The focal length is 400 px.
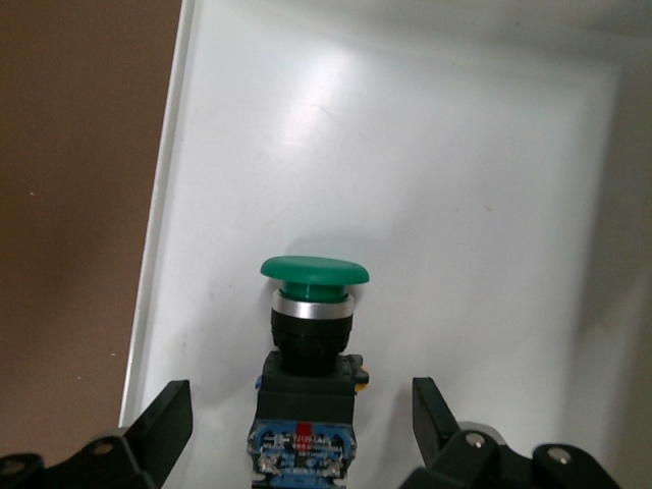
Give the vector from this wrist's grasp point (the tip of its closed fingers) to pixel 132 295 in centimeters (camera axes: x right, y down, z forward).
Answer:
(-10.9, -2.9, 7.6)

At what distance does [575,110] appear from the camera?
0.530 feet

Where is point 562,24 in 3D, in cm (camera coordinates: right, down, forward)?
(9.6, -9.1, 16.0)

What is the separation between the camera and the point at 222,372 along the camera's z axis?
16.0cm

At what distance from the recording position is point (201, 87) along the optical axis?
0.518 feet

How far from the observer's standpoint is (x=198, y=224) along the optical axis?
158 mm

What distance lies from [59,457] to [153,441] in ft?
0.59

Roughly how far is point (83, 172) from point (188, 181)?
0.406 feet

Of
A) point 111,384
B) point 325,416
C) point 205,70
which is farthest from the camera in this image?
point 111,384

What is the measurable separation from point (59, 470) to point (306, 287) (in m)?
0.08

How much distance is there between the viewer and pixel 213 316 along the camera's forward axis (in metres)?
0.16

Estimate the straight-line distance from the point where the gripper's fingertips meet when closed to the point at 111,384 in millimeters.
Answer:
146

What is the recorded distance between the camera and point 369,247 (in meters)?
0.16

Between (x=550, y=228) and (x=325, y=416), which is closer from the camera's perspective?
(x=325, y=416)

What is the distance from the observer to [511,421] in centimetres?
16.3

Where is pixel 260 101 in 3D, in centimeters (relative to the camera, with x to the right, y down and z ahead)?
(-2.8, -5.9, 15.9)

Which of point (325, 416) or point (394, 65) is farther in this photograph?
point (394, 65)

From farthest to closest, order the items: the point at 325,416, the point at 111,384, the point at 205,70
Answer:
the point at 111,384
the point at 205,70
the point at 325,416

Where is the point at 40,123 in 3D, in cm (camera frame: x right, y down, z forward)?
(-17.4, -7.4, 23.6)

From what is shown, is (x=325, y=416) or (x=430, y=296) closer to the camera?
(x=325, y=416)

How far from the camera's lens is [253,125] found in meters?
0.16

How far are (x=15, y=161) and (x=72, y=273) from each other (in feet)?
0.25

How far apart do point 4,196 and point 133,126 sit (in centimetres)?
8.9

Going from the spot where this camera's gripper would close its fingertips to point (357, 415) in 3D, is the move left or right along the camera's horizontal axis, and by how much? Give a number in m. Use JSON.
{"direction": "right", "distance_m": 0.023}

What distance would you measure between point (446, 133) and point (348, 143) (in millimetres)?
40

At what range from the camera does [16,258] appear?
23.7cm

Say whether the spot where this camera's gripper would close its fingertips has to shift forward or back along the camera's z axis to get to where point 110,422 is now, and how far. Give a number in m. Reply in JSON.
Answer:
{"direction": "forward", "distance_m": 0.077}
